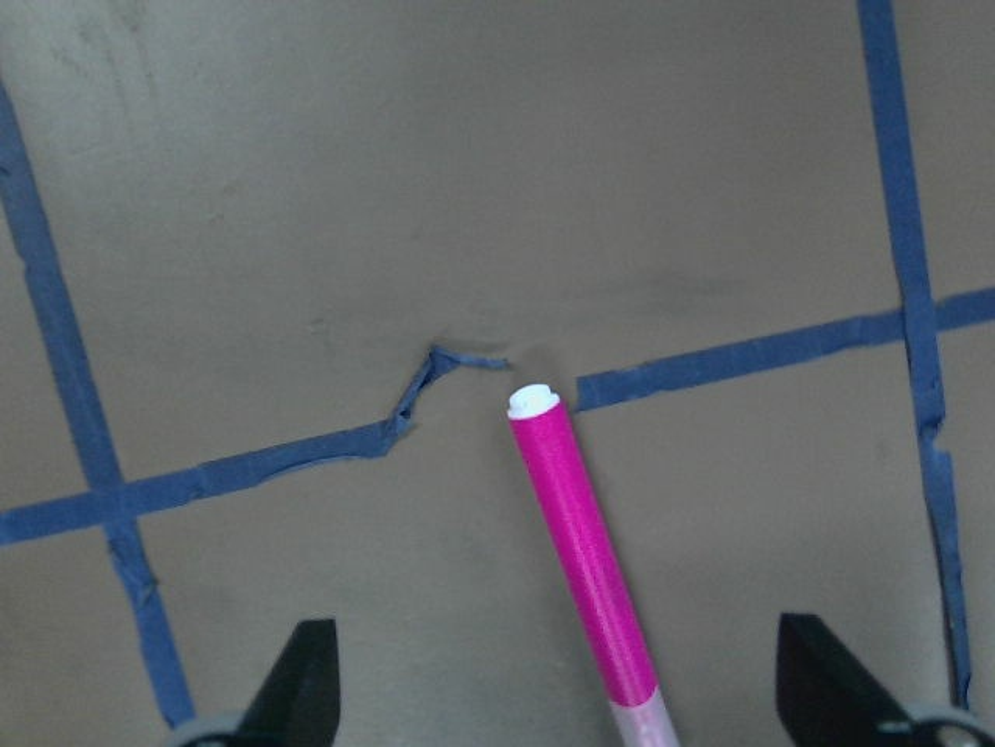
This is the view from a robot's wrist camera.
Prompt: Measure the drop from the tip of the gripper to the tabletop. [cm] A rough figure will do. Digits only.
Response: 6

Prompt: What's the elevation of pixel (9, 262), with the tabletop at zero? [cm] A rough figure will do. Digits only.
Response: 0

